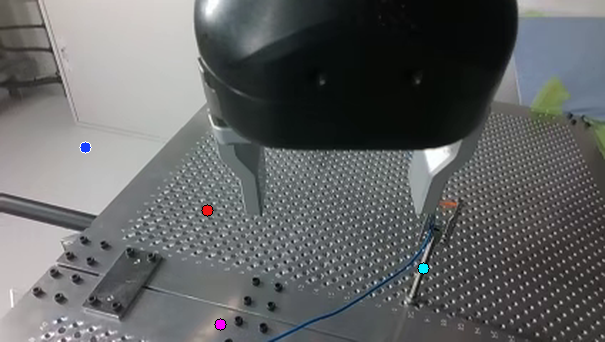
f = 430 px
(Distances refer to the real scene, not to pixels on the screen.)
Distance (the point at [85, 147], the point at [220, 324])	67.0 inches
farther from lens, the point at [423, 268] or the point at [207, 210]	The point at [207, 210]
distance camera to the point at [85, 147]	75.7 inches
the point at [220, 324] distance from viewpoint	19.8 inches
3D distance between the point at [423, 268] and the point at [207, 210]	12.8 inches
